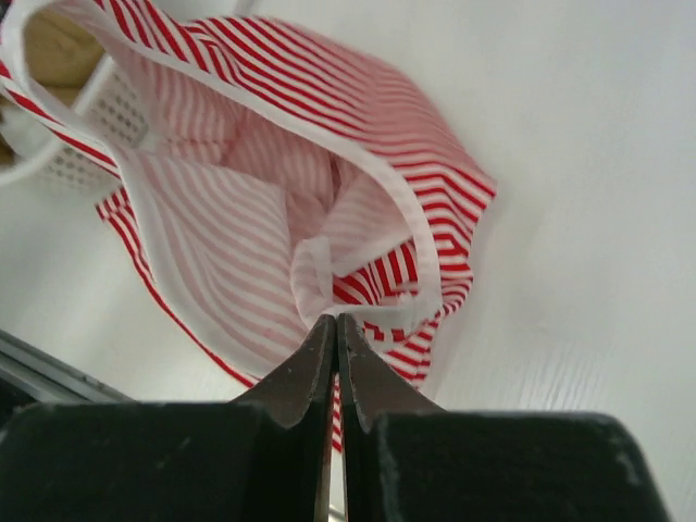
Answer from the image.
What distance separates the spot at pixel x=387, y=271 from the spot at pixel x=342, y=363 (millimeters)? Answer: 184 mm
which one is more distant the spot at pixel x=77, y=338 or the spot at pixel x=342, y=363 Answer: The spot at pixel x=77, y=338
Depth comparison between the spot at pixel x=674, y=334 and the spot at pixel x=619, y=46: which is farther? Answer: The spot at pixel x=619, y=46
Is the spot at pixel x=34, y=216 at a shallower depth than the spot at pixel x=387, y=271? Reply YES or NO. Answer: NO
